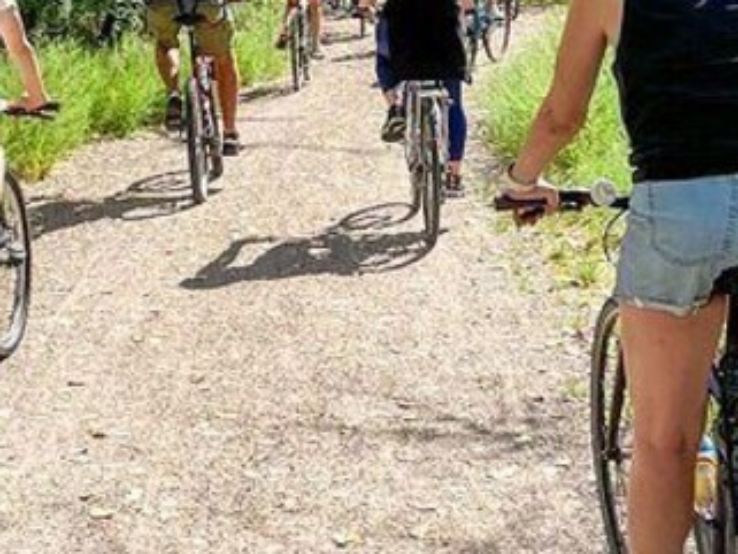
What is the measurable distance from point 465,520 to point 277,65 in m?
12.4

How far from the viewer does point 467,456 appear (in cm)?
611

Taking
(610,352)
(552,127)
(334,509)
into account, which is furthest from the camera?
(334,509)

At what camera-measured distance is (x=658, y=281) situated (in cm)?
337

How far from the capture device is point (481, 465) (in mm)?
6018

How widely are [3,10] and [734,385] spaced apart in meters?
4.14

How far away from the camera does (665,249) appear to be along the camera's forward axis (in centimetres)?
334

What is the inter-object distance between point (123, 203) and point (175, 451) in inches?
195

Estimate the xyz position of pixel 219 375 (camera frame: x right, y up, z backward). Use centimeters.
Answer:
(-70, -46, -713)

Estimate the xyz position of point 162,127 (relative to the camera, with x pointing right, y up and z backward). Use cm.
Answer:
(-190, 137, -1391)

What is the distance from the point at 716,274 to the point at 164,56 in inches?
333

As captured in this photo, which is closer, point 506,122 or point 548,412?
point 548,412

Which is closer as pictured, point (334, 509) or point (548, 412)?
point (334, 509)

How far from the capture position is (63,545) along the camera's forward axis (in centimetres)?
531

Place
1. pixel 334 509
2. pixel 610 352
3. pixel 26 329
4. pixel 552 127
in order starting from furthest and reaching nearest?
pixel 26 329 → pixel 334 509 → pixel 610 352 → pixel 552 127

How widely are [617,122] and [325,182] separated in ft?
7.19

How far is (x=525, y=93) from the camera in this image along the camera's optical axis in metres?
12.8

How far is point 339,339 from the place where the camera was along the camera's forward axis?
25.1ft

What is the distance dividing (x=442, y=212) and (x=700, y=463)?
6549 mm

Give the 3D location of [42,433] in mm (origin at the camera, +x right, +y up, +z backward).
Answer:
(-1380, -660, -6410)

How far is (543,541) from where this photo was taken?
5.33 metres

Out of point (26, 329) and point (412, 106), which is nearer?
point (26, 329)

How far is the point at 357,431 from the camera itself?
6.41 metres
